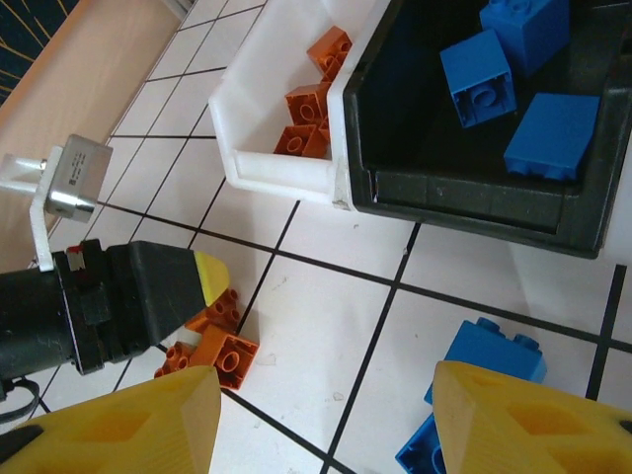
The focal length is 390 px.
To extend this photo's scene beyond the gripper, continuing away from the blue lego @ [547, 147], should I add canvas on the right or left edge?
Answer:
left
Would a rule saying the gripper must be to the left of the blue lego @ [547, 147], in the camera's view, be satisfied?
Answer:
yes
